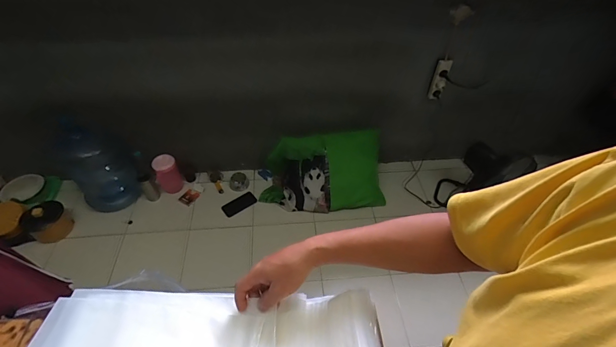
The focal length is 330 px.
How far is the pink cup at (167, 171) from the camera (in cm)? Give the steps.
Edge pixels: (159, 155), (176, 193)
Actual size ≈ 21.4 cm
Size in pixels = √((176 − 159)² + (193 − 155)²) = 42 px
Distance = focal length × actual size / size in pixels = 330 × 21.4 / 42 = 168.1 cm
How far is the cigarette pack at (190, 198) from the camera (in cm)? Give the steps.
Edge pixels: (183, 203), (196, 190)
Actual size ≈ 9.9 cm
Size in pixels = √((196 − 183)² + (203 − 190)²) = 18 px
Distance = focal length × actual size / size in pixels = 330 × 9.9 / 18 = 181.5 cm
